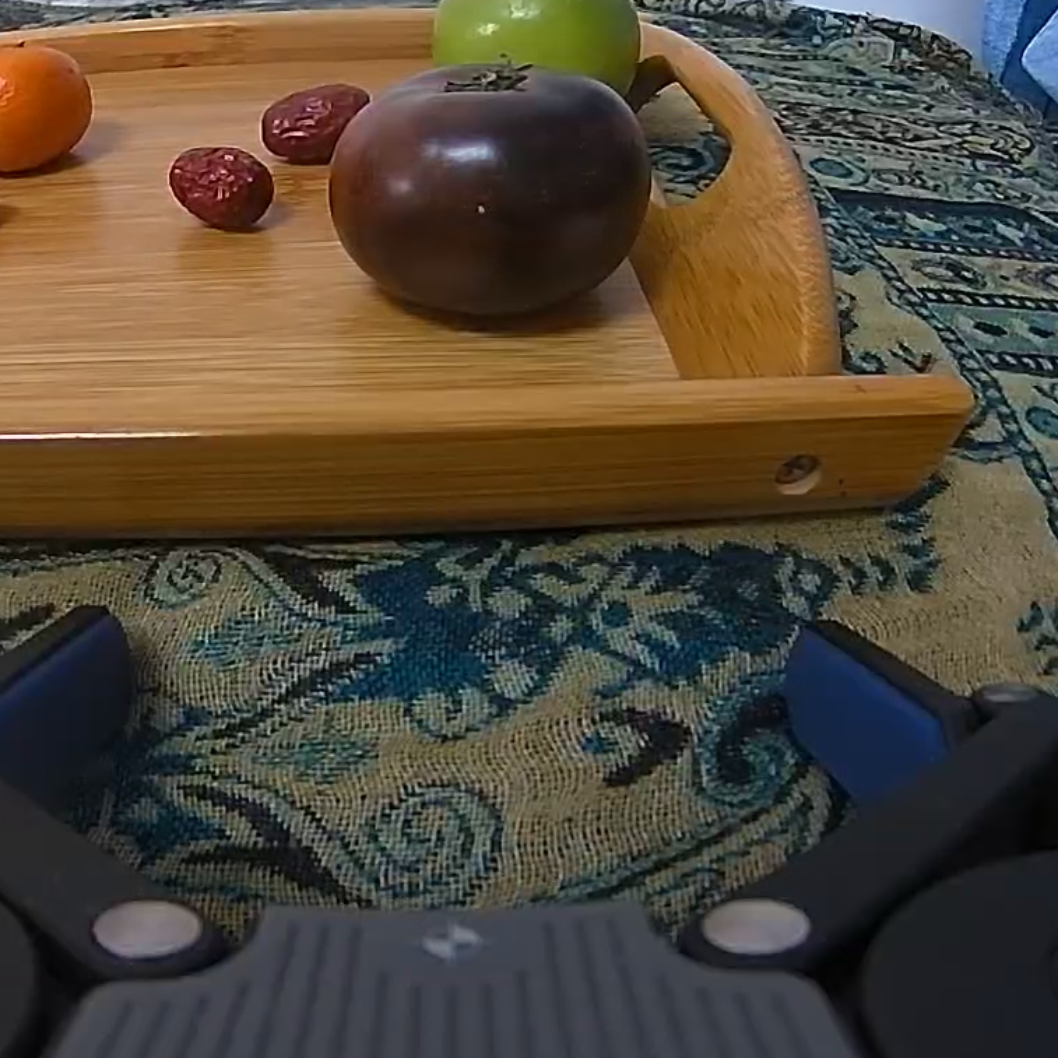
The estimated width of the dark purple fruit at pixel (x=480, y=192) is 6 cm.
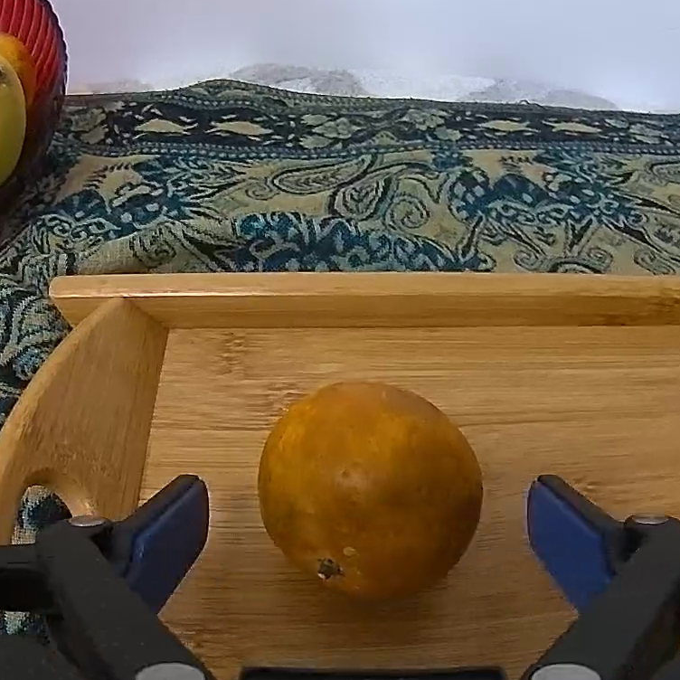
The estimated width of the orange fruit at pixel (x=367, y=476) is 5 cm.
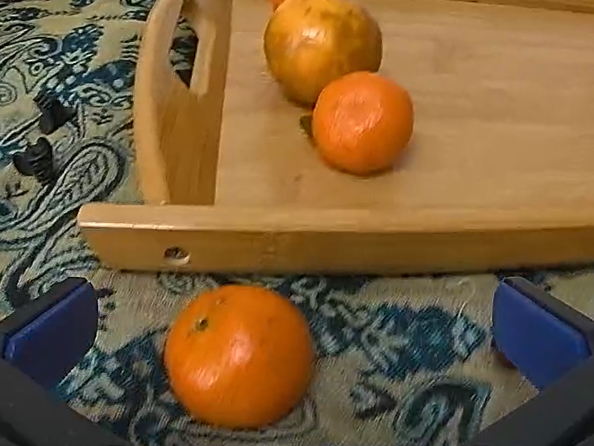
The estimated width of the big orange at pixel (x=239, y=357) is 4 cm.
